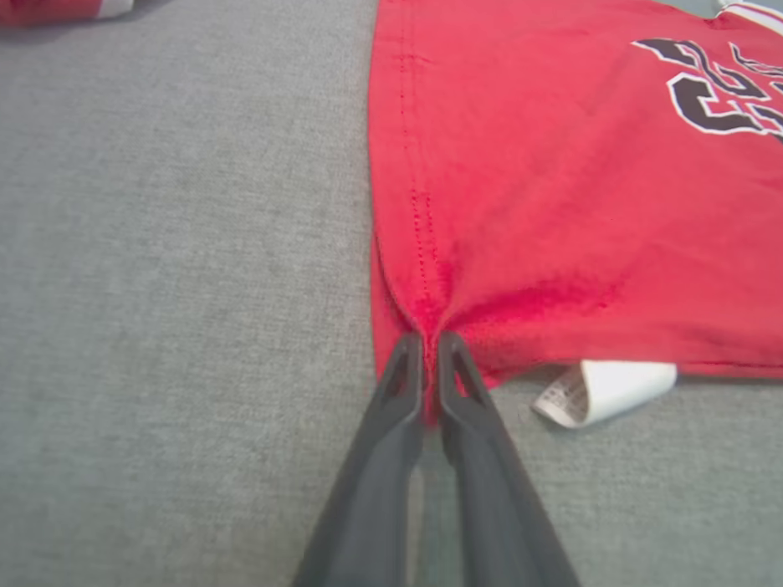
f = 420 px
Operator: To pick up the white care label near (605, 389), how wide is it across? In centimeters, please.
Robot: About 1.5 cm.
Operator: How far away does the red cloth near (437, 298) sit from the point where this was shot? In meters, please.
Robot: About 0.109 m.
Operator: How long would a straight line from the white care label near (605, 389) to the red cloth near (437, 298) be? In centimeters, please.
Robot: About 4.7 cm.
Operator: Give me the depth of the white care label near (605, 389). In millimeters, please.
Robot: About 101 mm.
